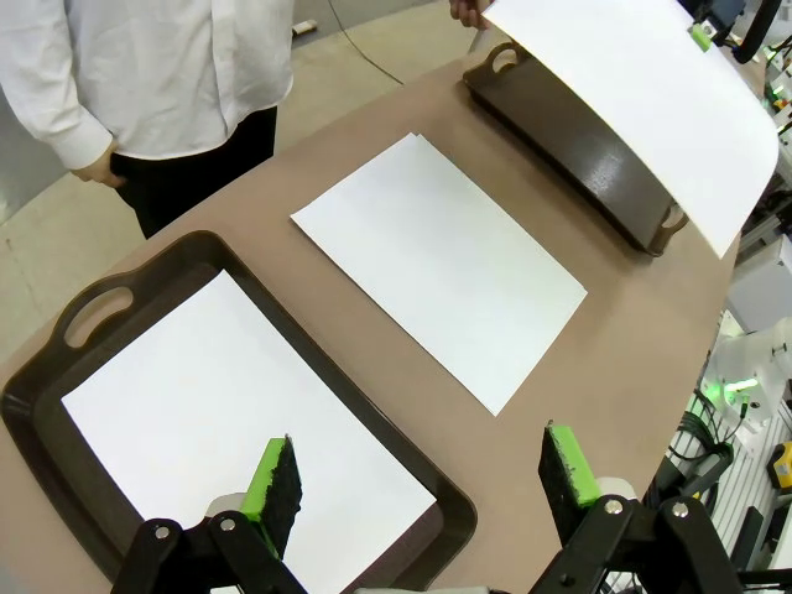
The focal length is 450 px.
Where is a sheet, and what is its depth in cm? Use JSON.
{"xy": [675, 99], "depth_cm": 31.3}
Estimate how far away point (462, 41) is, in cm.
215.9
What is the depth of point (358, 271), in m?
0.462
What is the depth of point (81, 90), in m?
0.423
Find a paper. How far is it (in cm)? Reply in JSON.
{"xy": [413, 232], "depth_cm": 49.8}
